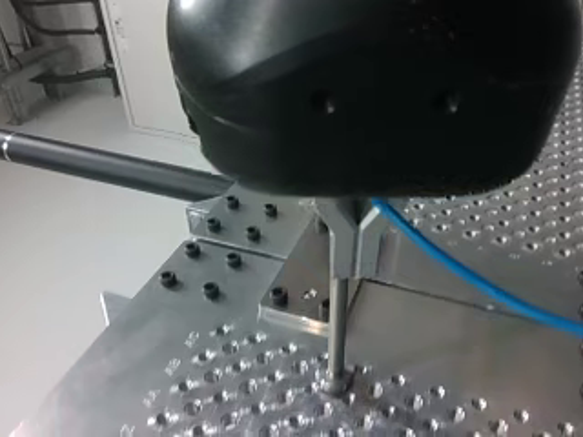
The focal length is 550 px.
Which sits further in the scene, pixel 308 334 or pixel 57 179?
pixel 57 179

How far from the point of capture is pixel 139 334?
311 mm

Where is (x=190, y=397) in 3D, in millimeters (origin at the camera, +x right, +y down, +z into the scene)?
(-50, 89, 274)

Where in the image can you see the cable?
(505, 299)

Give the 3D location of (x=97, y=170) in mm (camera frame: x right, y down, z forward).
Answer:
(-179, -44, 522)

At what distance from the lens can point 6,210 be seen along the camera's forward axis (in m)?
1.617

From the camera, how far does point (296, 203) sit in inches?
16.23

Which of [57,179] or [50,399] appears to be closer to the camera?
[50,399]

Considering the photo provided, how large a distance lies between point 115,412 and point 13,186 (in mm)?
1631

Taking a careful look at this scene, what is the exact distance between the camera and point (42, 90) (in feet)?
7.112

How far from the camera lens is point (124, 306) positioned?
330 millimetres

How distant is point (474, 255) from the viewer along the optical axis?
0.360 m

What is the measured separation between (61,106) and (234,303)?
2.027m

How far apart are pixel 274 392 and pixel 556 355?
6.00 inches

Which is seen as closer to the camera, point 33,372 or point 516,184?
point 516,184

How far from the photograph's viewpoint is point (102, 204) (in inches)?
64.03

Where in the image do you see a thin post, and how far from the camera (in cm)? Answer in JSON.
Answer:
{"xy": [337, 337], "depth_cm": 25.7}

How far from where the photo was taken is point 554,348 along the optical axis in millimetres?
295

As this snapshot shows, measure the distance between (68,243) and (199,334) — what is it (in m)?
1.302
